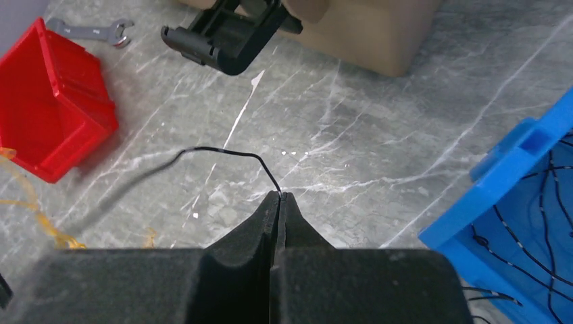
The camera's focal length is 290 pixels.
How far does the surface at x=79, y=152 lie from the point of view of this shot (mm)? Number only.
370
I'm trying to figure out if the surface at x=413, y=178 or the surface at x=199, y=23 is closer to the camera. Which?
surface at x=199, y=23
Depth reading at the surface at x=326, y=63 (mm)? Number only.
296
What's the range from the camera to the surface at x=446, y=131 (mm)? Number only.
242
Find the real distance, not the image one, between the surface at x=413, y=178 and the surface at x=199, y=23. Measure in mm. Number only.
198
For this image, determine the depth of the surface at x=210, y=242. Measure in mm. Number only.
308
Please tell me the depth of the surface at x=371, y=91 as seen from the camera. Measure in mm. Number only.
273
